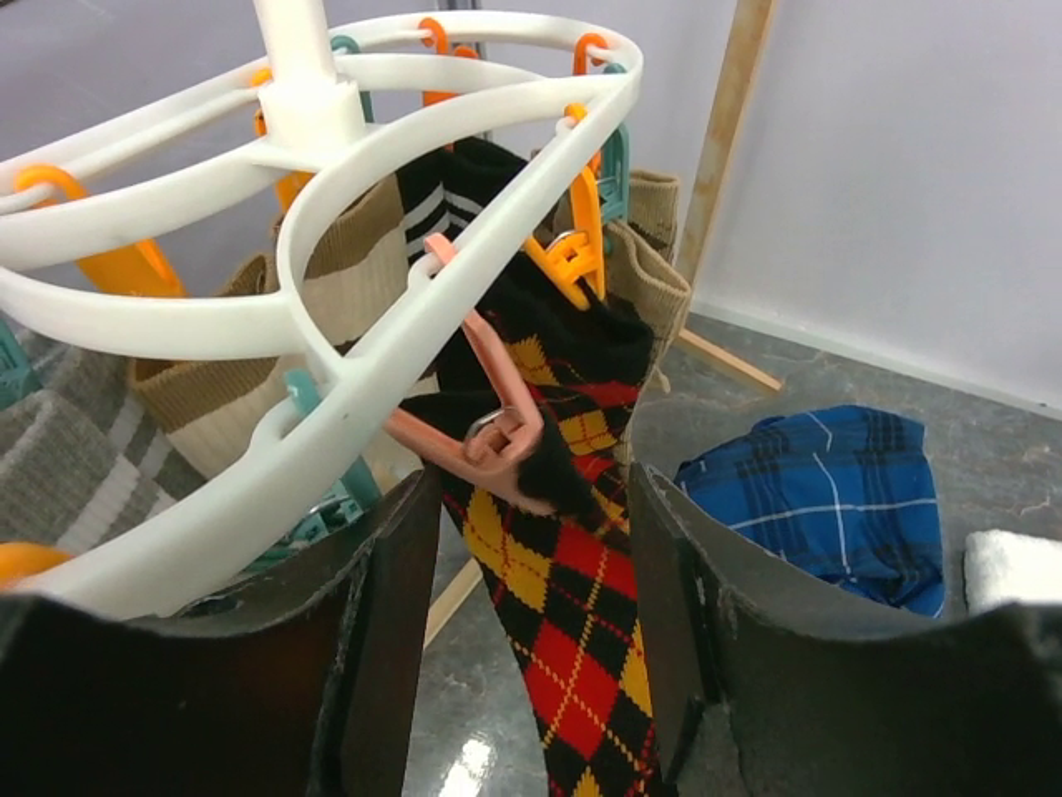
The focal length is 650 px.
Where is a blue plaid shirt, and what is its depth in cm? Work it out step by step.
Pixel: (827, 488)
Opposite edges: (716, 447), (940, 527)
Span in pixels = sqrt((940 - 716)^2 + (527 - 447)^2) = 238 px
True span: about 20.3 cm
Depth = focal length * true span / span in pixels = 650 * 20.3 / 238 = 55.4 cm
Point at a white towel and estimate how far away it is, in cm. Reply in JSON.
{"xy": [1013, 565], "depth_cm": 57.5}
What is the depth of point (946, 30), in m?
0.478
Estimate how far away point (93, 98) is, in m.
0.330
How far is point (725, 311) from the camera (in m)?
0.776
